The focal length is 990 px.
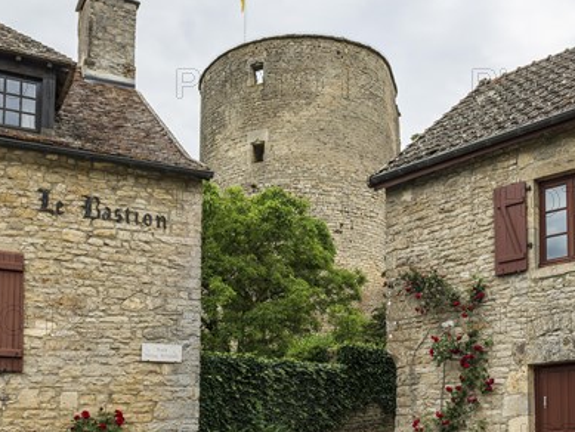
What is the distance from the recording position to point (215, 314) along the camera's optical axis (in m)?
21.5

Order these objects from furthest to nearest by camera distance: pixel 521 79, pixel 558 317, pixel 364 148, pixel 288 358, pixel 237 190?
pixel 364 148 > pixel 237 190 > pixel 288 358 > pixel 521 79 > pixel 558 317

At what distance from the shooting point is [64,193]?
41.6ft

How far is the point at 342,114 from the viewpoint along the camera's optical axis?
91.7ft

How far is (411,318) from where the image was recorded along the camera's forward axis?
45.0 ft

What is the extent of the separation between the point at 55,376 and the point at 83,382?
361 millimetres

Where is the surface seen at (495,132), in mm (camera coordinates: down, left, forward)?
(-1104, -2754, 13004)

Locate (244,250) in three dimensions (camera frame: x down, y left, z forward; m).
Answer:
(0.78, 0.95, 22.06)

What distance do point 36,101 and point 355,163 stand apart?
15.9 metres

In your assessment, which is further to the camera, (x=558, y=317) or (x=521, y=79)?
(x=521, y=79)

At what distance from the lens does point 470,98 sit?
1555 cm

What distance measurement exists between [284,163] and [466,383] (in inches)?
608

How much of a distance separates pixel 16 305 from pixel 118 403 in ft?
5.83

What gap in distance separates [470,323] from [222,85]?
58.5 ft

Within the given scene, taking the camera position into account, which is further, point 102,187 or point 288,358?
point 288,358

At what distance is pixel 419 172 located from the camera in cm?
1384

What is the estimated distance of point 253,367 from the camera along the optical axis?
55.5 feet

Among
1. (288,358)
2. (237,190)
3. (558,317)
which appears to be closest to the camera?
(558,317)

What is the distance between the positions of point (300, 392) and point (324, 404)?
737 millimetres

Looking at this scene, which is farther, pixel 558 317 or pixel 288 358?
pixel 288 358

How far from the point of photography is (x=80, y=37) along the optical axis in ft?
52.2

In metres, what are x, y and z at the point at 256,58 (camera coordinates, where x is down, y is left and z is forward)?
(-4.51, 0.89, 28.51)

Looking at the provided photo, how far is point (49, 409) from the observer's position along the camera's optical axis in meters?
12.0
